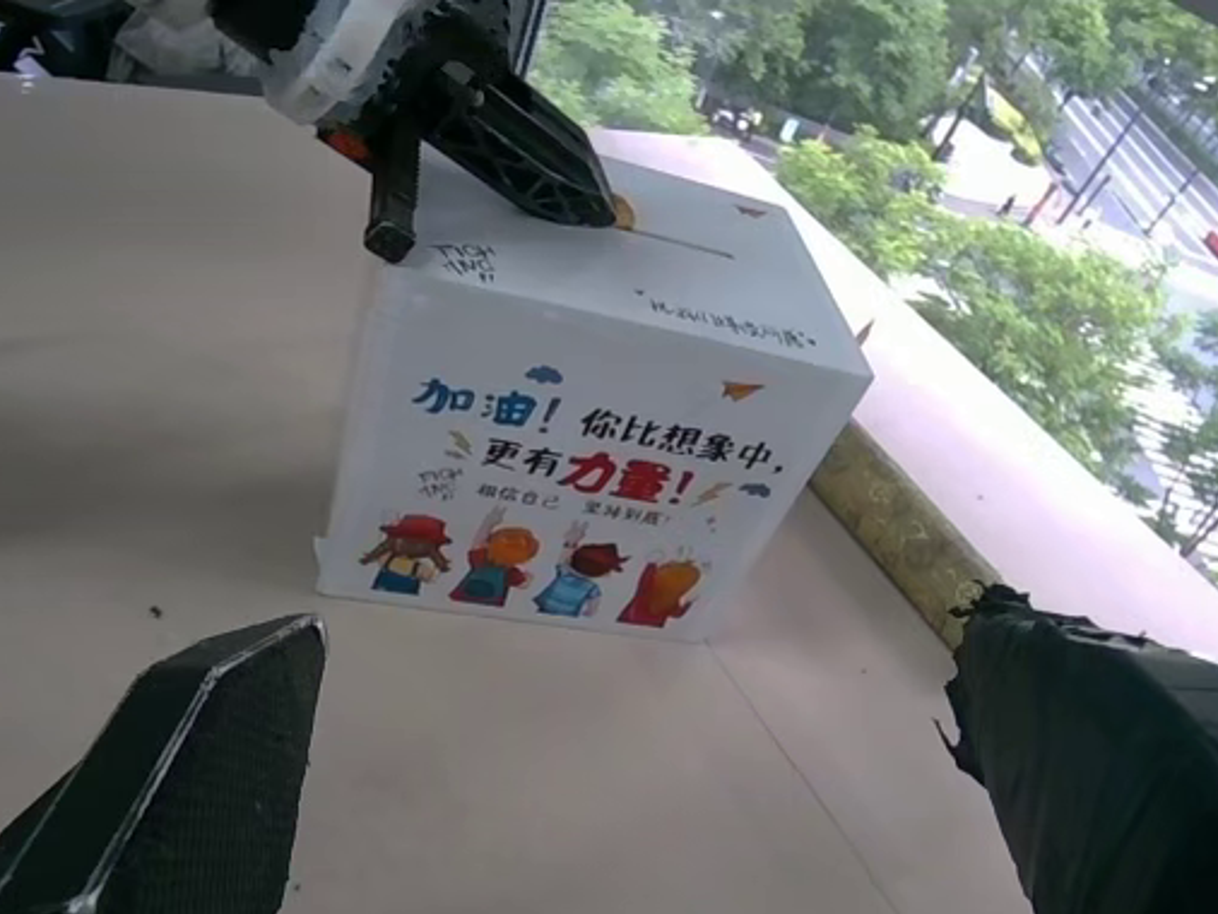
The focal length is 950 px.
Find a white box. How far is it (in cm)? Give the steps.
Position in the image: (605, 398)
Edge pixels: (360, 355), (830, 447)
Apparent span = √((830 − 360)² + (447 − 355)²) = 479 px
Real span ≈ 17.9 cm
Distance = focal length × real span ÷ apparent span = 950 × 17.9 ÷ 479 = 35.5 cm
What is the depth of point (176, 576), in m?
0.36
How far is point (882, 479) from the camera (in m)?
0.50
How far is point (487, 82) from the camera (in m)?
0.31
